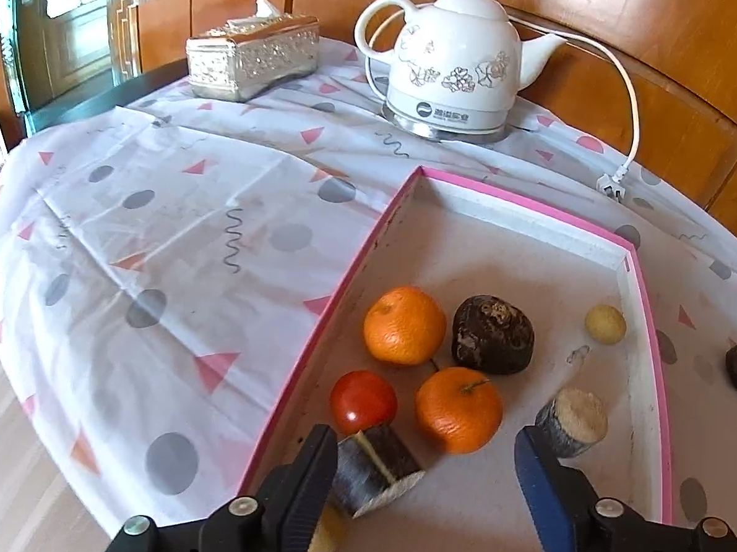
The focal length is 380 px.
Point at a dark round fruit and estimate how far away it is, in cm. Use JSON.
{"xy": [491, 332], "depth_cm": 19.1}
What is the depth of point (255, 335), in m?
0.194
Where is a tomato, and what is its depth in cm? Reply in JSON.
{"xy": [364, 399], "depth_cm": 15.9}
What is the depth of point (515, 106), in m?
0.429
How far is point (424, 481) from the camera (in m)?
0.164
